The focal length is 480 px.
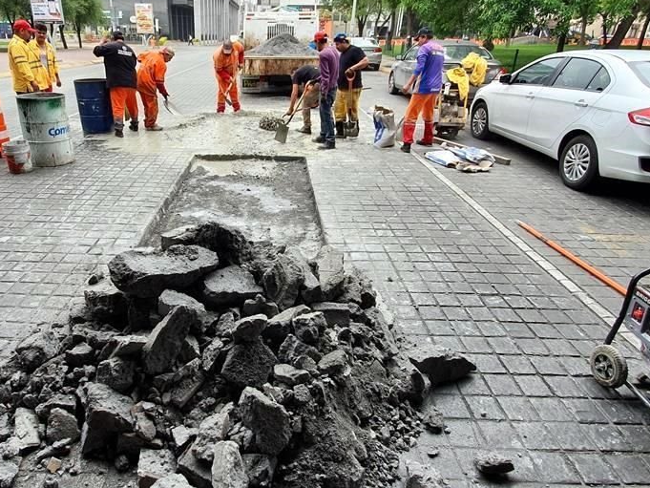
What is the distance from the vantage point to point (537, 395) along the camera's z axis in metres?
2.92

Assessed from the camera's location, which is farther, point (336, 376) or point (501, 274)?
point (501, 274)

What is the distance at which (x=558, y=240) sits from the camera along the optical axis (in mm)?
5118

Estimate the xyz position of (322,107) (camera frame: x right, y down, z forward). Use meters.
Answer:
(-0.06, -2.39, 8.35)

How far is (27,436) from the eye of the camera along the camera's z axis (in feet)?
7.22

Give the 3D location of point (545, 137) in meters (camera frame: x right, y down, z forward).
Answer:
(3.24, -1.59, 7.33)

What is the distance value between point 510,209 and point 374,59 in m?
20.2

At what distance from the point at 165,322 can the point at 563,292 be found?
10.5 ft

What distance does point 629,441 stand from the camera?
8.70 ft

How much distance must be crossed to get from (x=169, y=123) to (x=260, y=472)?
8993 mm

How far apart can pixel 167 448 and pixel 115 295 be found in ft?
3.43

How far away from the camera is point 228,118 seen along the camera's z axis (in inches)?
418

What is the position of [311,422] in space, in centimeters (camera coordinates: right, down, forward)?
(-7, 81, 222)

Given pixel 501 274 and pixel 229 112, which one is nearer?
pixel 501 274

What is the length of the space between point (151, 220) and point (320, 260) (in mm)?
2208

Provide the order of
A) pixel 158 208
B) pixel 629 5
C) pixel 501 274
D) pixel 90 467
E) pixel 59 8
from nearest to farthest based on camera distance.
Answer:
pixel 90 467
pixel 501 274
pixel 158 208
pixel 629 5
pixel 59 8

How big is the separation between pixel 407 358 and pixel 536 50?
3756 centimetres

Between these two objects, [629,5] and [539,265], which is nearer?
[539,265]

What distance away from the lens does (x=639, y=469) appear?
2.49 m

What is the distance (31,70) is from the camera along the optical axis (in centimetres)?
739

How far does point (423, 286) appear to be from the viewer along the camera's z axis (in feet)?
13.1

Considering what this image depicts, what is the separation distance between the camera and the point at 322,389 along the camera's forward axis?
234cm

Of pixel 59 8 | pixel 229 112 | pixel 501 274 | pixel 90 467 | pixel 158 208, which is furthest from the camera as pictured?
pixel 59 8
